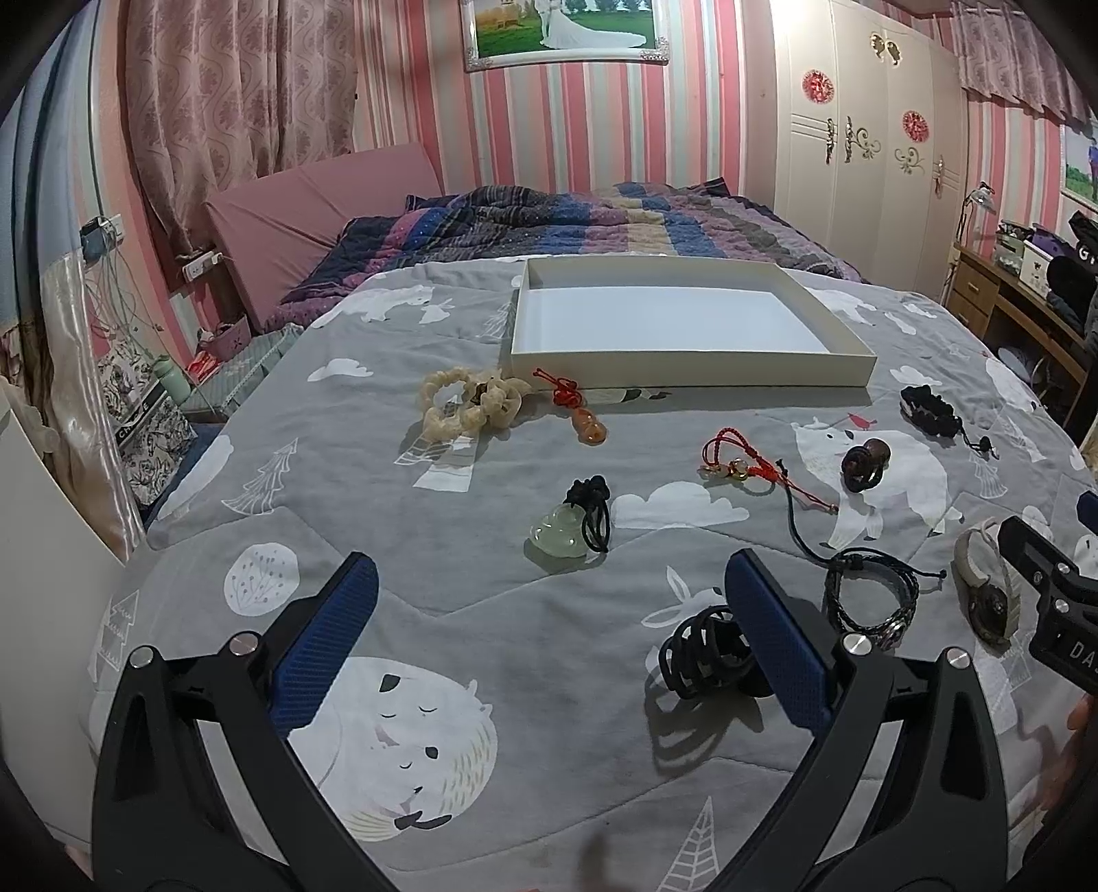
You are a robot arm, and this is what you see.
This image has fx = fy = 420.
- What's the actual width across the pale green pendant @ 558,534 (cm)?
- 2.8 cm
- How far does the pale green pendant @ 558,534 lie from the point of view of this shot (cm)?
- 22.3 cm
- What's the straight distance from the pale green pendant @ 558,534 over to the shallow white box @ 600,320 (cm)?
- 26.4 cm
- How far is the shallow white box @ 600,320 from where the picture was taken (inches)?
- 16.5 in
